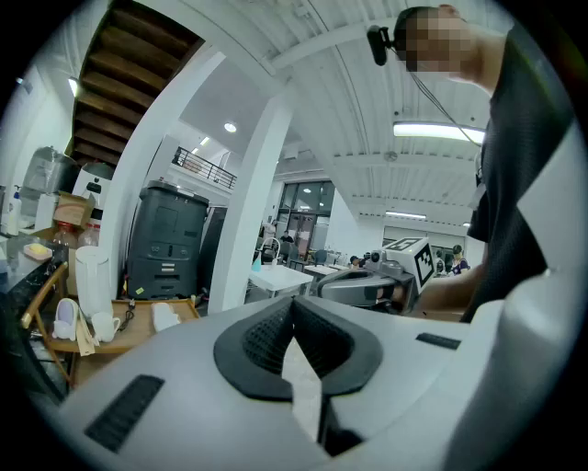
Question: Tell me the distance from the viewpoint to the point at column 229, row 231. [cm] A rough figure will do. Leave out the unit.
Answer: 104

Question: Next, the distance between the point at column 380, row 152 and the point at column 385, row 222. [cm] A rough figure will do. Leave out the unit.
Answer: 393

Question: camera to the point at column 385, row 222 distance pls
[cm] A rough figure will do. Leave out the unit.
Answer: 502

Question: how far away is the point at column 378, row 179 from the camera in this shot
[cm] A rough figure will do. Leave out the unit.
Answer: 284

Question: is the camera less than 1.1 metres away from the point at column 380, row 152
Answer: No.

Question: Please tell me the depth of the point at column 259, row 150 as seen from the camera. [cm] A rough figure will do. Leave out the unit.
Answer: 105

